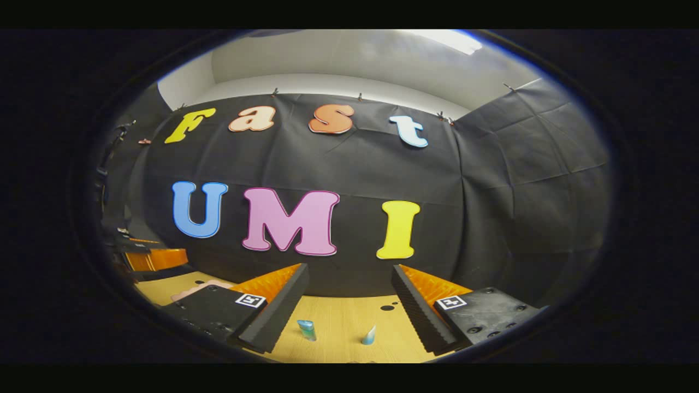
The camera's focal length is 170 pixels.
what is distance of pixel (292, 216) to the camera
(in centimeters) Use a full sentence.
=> The camera is separated from pixel (292, 216) by 56.3 centimeters.
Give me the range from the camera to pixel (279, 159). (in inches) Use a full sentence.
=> From where the picture was taken, pixel (279, 159) is about 21.9 inches away.
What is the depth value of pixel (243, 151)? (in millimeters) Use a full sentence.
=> In camera coordinates, pixel (243, 151) has a depth of 531 millimeters.
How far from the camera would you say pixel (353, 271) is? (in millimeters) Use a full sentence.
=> In camera coordinates, pixel (353, 271) has a depth of 613 millimeters.
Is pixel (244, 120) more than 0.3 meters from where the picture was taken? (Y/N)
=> Y
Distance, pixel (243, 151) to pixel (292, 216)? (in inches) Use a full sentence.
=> From pixel (243, 151) to pixel (292, 216) it is 15.3 inches.
